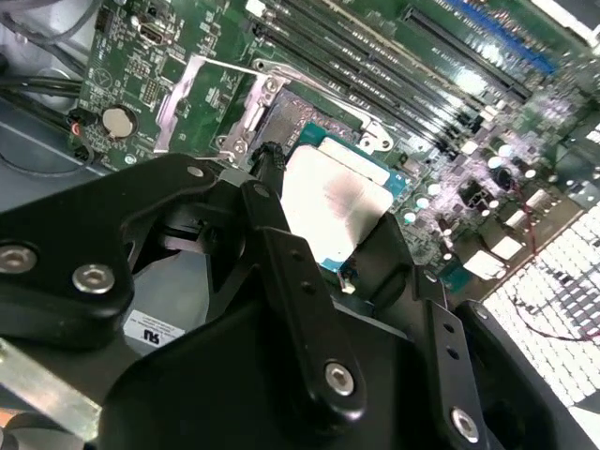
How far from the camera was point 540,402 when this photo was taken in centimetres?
8.8

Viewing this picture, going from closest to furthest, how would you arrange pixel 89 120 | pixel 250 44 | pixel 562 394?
pixel 562 394
pixel 250 44
pixel 89 120

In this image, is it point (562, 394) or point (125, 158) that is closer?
point (562, 394)

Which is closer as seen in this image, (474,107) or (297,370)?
(297,370)

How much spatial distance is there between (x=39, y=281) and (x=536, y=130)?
0.272 meters

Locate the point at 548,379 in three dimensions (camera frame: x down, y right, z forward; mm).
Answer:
(83, 131, 193)

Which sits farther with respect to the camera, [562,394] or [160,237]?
[562,394]

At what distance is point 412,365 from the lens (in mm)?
86

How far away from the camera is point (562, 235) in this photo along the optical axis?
0.760ft

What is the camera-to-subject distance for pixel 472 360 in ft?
0.356

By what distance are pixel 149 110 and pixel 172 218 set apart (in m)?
0.173

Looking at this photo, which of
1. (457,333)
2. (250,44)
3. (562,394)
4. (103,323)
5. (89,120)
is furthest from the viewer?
(89,120)

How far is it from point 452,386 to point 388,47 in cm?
19.6

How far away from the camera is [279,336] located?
7.2 cm

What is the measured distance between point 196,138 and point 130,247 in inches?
7.14

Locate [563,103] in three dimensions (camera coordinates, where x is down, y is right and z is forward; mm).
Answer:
(-73, 164, 227)

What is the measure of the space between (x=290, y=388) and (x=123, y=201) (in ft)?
0.177

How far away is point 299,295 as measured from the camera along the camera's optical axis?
0.077 metres

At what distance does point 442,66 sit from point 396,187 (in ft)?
0.372

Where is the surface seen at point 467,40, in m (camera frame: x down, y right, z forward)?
(-0.105, 0.097, 0.212)

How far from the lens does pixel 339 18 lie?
0.685ft

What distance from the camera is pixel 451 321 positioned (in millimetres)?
99

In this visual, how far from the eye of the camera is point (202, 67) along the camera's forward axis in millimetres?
230
